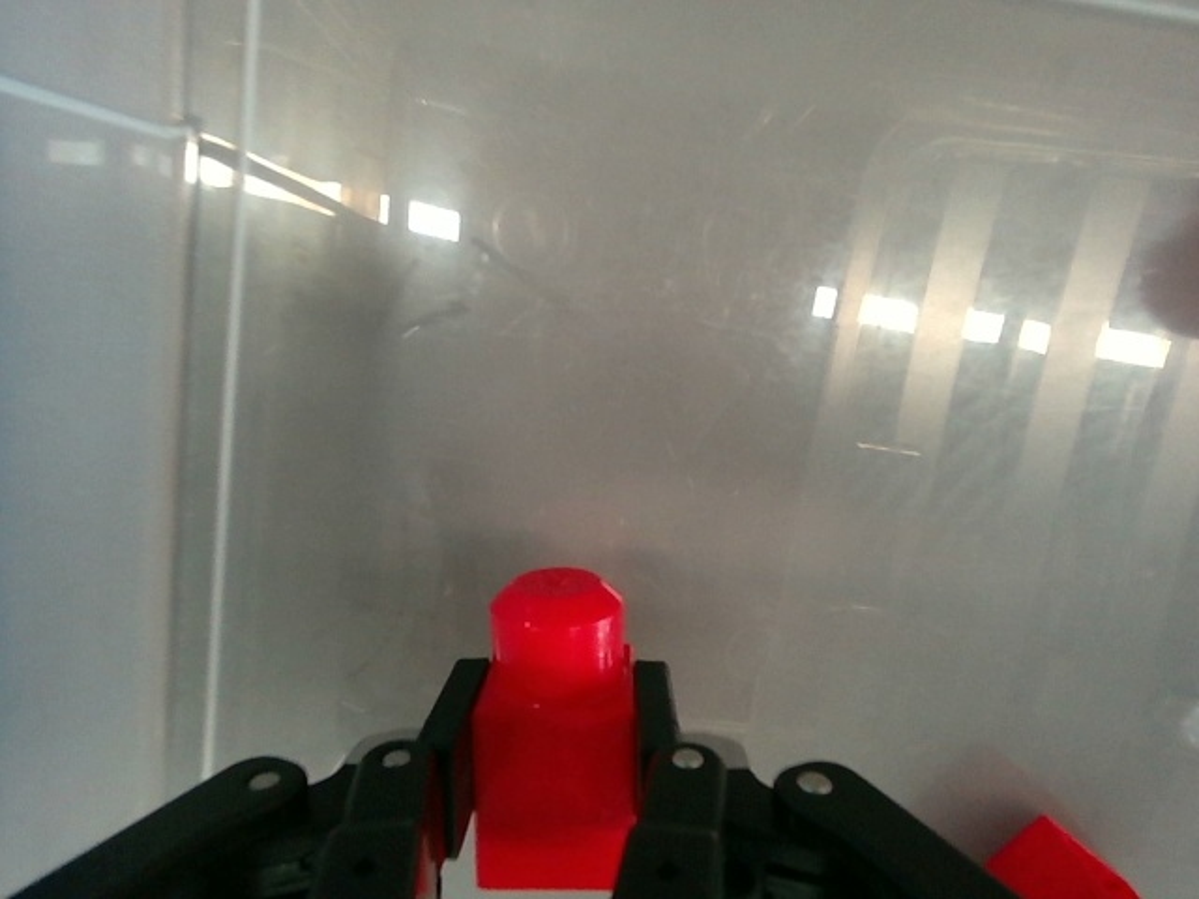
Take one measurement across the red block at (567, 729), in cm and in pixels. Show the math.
Real span ~ 3.0 cm
Endpoints: (474, 729), (634, 729)
Span in the image = 634 - 474 = 160 px
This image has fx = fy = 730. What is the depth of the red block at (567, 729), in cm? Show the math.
Depth = focal length * real span / span in the image = 730 * 3.0 / 160 = 13.7 cm
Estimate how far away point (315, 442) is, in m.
0.170
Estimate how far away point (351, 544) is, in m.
0.175
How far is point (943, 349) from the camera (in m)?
0.159
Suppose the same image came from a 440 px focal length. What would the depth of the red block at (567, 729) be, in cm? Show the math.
Depth = focal length * real span / span in the image = 440 * 3.0 / 160 = 8.2 cm
